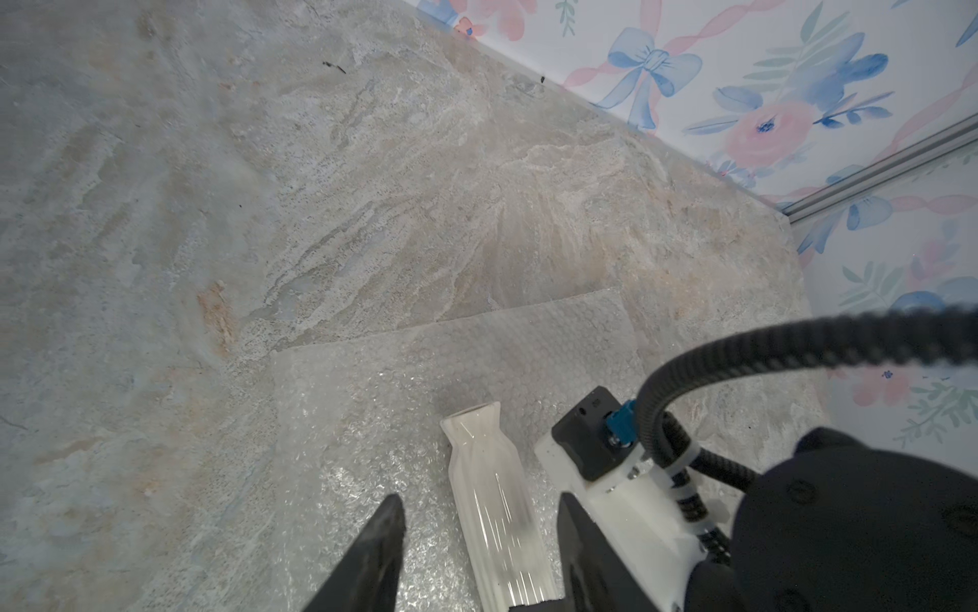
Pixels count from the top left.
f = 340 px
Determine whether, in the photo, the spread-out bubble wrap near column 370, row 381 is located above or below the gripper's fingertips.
above

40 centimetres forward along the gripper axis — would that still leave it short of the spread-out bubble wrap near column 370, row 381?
no

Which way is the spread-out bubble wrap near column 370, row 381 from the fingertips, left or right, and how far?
left: 9.6 centimetres

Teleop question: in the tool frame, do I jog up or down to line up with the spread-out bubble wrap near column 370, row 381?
down

